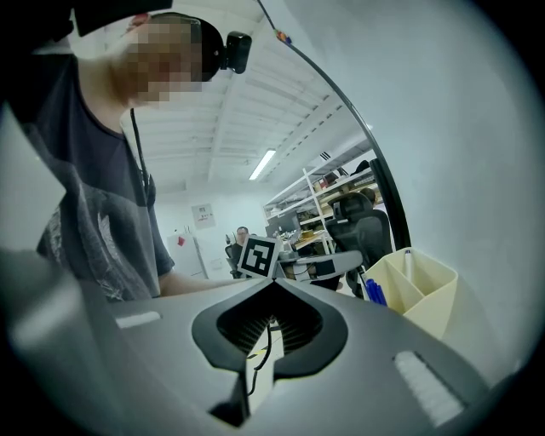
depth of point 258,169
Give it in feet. 8.6
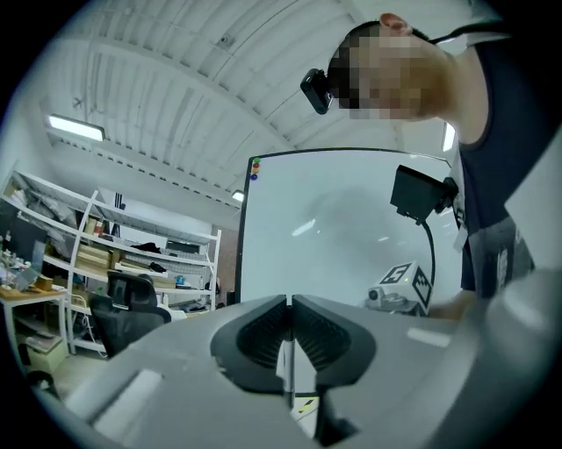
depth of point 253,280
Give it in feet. 1.1
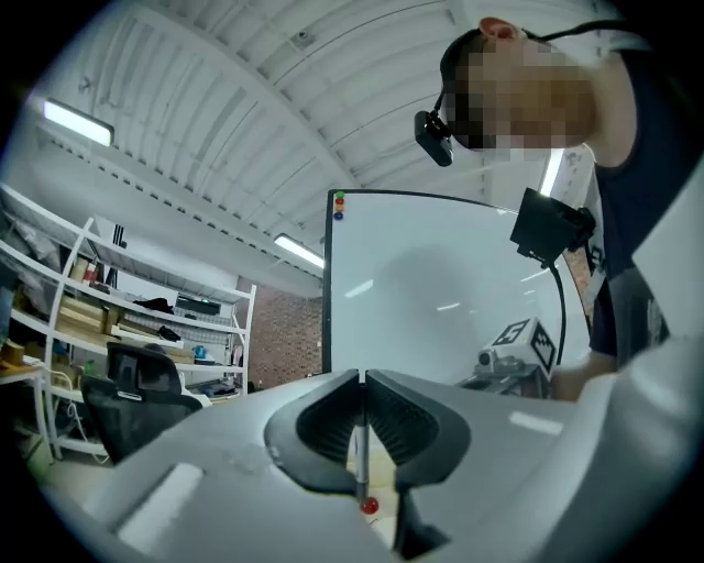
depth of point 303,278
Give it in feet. 10.5
